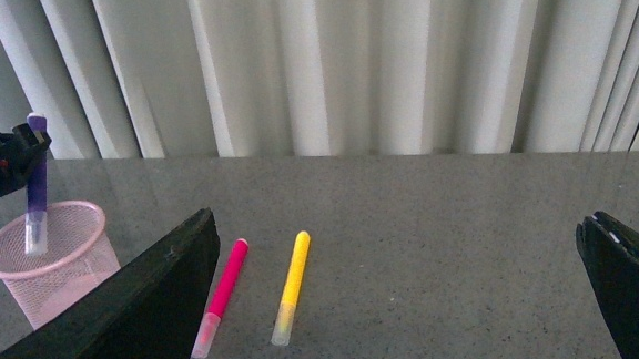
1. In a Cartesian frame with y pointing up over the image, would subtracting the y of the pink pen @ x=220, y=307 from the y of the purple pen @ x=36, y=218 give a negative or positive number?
positive
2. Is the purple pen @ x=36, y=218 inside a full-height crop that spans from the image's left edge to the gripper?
yes
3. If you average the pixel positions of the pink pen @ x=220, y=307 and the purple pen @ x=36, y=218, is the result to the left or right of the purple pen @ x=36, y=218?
right
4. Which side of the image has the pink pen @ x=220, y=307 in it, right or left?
left
